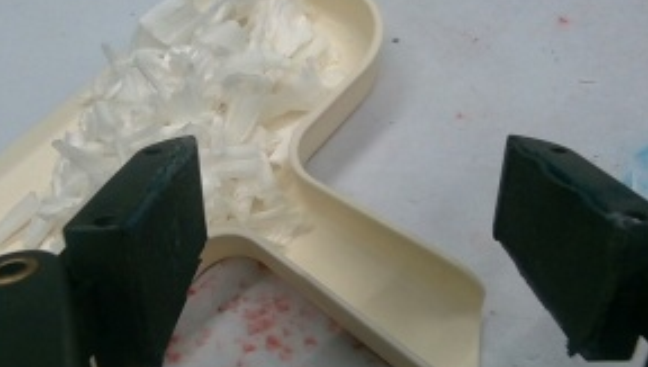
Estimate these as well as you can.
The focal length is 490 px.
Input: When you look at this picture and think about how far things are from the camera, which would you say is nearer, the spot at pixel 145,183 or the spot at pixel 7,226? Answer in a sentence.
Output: The spot at pixel 145,183 is closest.
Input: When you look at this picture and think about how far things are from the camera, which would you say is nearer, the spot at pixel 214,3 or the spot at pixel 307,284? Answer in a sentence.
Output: The spot at pixel 307,284 is closest.
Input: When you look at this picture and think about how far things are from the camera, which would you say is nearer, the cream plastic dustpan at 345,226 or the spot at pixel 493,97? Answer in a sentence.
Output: The cream plastic dustpan at 345,226 is closest.
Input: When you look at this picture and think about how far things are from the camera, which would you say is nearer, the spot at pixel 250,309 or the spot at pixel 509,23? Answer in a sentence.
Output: The spot at pixel 250,309 is closest.
